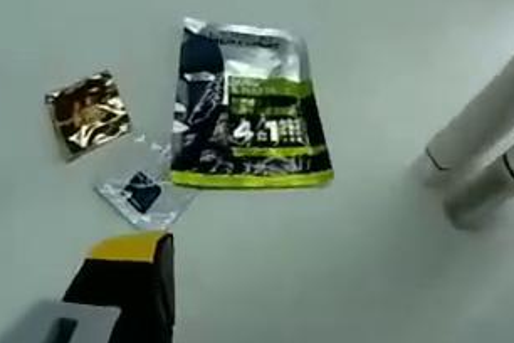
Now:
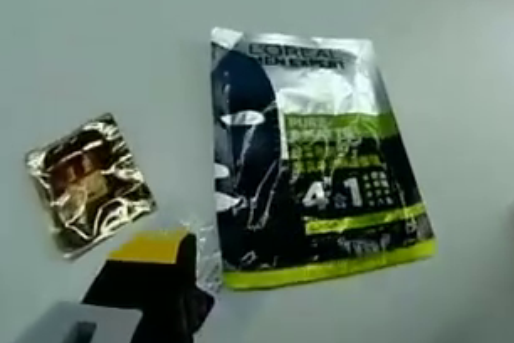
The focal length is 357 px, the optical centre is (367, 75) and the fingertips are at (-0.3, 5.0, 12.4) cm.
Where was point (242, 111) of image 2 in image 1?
[199, 71]
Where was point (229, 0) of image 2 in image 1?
[201, 3]
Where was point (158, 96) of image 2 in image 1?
[142, 61]
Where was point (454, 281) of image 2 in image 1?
[350, 208]
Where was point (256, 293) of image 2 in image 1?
[193, 191]
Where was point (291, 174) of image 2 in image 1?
[228, 115]
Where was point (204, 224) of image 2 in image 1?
[163, 143]
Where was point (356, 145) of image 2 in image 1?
[279, 100]
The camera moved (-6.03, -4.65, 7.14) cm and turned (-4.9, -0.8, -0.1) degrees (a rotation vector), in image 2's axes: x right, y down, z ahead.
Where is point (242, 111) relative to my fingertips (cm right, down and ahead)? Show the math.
Match in image 1: (199, 71)
Lens distortion: noticeable, but triangulation still works here
With the camera's turn undone = (199, 71) rotated by (4.9, 0.8, 0.1) degrees = (204, 40)
Parallax in y = 40 - 111 = -71 px
Pixels from centre = 40 - 75 = -35 px
Depth = (focal length * move down - pixels from centre * move ahead) / parallax = (357 * (-4.65) - (-35) * 7.14) / (-71) = (-1660.05 - (-249.9)) / (-71) = -1410.15 / (-71) = 19.9 cm
Right of the camera ≈ -7.4 cm
Down from the camera ≈ 2.1 cm
From the fingertips = (right, down, depth) - fingertips = (-7.4, 2.1, 19.9) - (-0.3, 5.0, 12.4) = (-7.1, -2.9, 7.5) cm
Would the fingertips close on that exact spot? no
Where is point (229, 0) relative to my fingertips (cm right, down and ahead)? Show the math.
Match in image 1: (201, 3)
Lens distortion: too large to triangulate
Depth by eye ≈ 24.7 cm
Right of the camera ≈ -10.3 cm
Down from the camera ≈ -5.6 cm
From the fingertips = (right, down, depth) - fingertips = (-10.3, -5.6, 24.7) - (-0.3, 5.0, 12.4) = (-10.0, -10.6, 12.3) cm
Would the fingertips close on that exact spot? no
